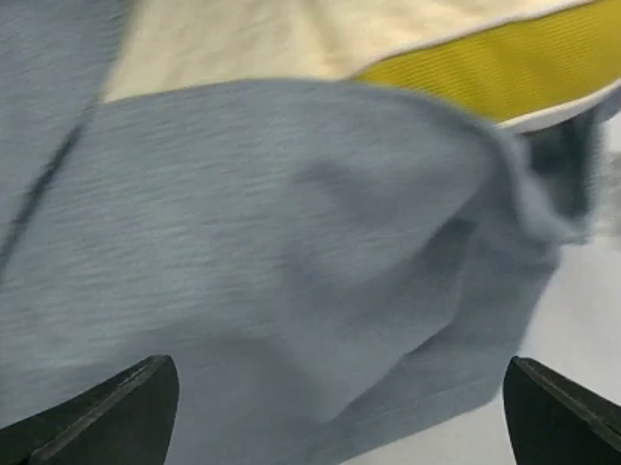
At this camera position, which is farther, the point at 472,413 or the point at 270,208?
the point at 472,413

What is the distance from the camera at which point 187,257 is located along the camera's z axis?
0.181 metres

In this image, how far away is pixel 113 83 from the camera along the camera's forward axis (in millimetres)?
192

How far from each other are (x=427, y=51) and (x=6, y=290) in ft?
0.482

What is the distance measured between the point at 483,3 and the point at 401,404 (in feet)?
0.850

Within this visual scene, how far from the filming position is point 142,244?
0.180m

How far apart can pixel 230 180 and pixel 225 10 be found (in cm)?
5.9

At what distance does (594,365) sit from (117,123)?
0.406 meters

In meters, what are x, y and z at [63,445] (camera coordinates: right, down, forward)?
(-0.036, 0.032, 0.089)

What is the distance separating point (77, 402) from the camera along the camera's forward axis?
0.109 meters

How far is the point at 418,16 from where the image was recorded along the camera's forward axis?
20.1 cm

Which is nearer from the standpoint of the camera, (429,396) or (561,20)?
(561,20)

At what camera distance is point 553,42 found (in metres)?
0.204

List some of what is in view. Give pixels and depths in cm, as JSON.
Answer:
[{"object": "pillowcase", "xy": [234, 224], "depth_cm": 18.4}]

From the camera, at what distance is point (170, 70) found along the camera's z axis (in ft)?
0.636

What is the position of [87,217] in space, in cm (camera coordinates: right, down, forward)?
(-6.5, -0.4, 18.2)

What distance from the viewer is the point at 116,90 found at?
0.191m
